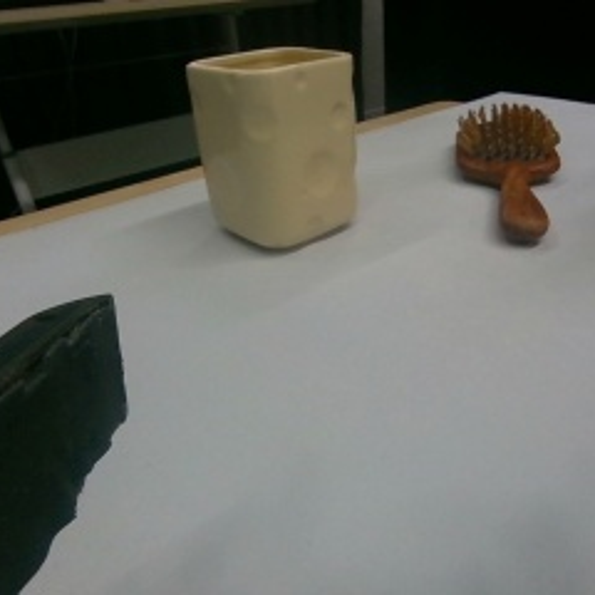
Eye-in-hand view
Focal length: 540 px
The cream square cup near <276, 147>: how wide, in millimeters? 98 mm
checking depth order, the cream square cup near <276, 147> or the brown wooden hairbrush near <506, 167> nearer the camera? the cream square cup
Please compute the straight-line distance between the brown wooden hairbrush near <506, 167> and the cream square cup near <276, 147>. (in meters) 0.199 m
